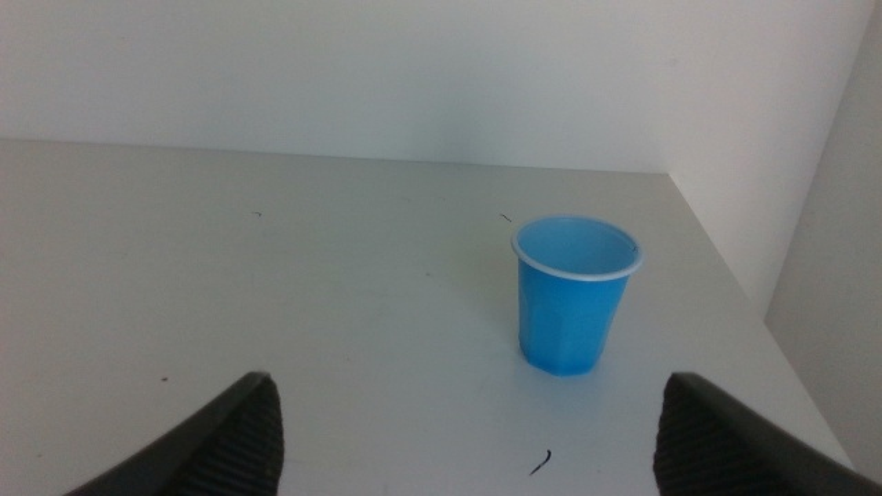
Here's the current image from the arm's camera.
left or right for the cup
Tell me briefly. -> The cup is positioned to the gripper's right.
